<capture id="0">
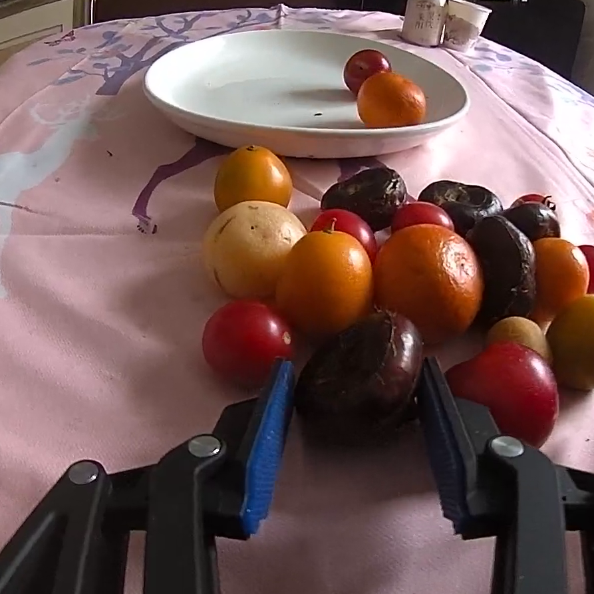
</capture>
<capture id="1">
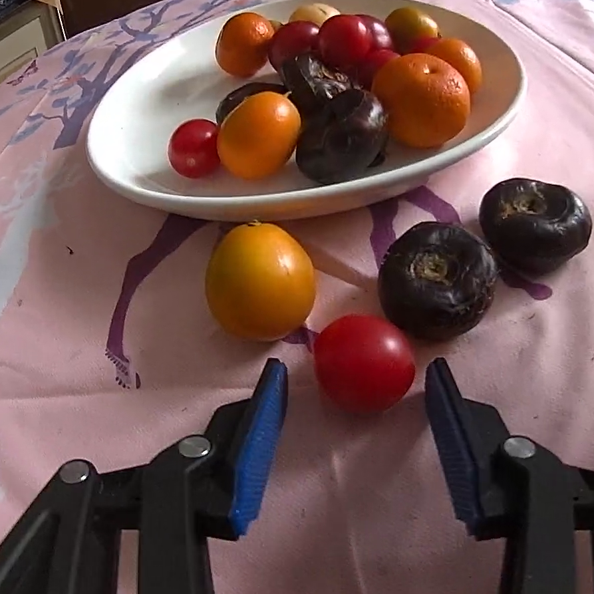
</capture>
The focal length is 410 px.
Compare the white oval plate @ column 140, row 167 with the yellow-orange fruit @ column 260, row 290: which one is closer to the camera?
The yellow-orange fruit.
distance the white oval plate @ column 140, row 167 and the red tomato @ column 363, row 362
Around 6 in.
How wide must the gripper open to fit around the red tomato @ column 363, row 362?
Around 1 in.
